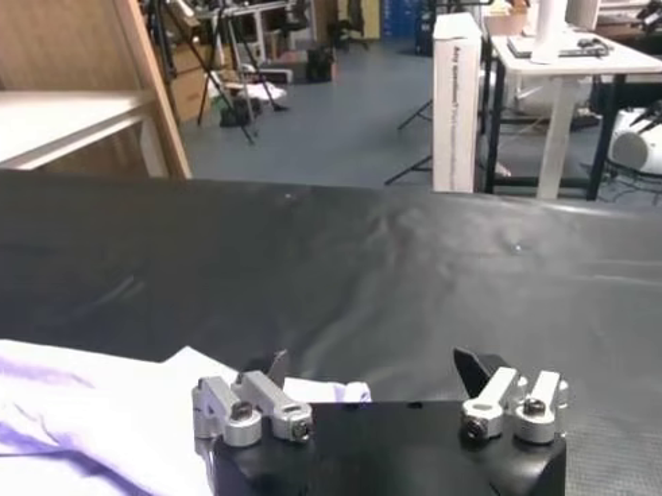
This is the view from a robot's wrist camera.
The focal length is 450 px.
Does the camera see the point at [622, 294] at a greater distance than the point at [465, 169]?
nope

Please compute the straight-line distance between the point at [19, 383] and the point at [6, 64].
67.1 in

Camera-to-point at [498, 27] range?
69.4 in

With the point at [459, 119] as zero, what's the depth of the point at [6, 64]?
16.5 in

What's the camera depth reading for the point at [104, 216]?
22.6 in

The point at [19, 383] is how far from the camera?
12.5 in

